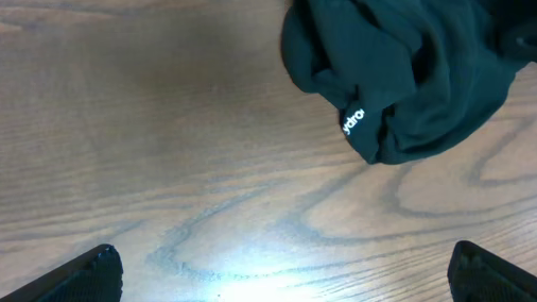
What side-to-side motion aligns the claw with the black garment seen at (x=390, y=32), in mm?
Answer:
right by 81mm
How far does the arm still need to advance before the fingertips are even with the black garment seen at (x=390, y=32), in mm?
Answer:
187mm
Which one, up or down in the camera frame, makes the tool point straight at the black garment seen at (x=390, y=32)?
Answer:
up
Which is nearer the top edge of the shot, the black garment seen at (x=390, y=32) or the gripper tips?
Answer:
the black garment seen at (x=390, y=32)
